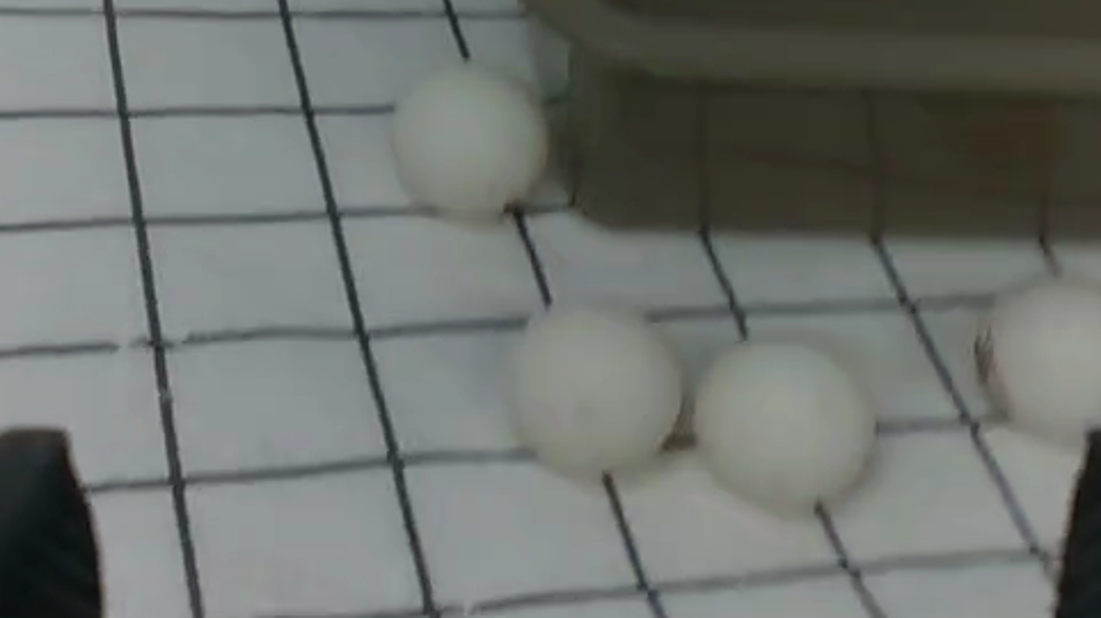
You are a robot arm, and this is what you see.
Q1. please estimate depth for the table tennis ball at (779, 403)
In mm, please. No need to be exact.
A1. 458 mm

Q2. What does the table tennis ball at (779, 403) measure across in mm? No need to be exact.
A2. 40 mm

